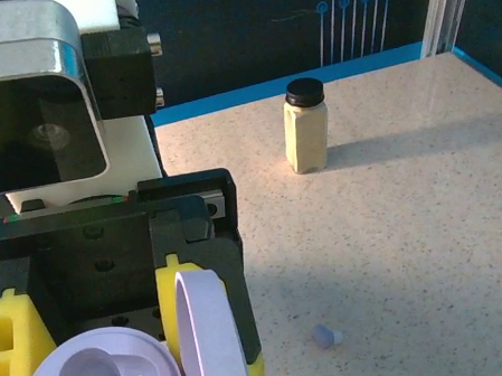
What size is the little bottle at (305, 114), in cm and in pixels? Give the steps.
True size ≈ 11.1 cm
Endpoints: (305, 78), (305, 172)
Size in pixels = 172 − 78 = 94 px
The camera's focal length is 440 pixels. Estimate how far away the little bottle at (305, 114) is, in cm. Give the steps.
Depth = focal length × true size / size in pixels = 440 × 11.1 / 94 = 52.0 cm
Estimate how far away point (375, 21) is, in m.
0.714
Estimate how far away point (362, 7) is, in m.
0.692
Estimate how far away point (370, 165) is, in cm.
54.6
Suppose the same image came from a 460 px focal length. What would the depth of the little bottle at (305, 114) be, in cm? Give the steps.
Depth = focal length × true size / size in pixels = 460 × 11.1 / 94 = 54.3 cm
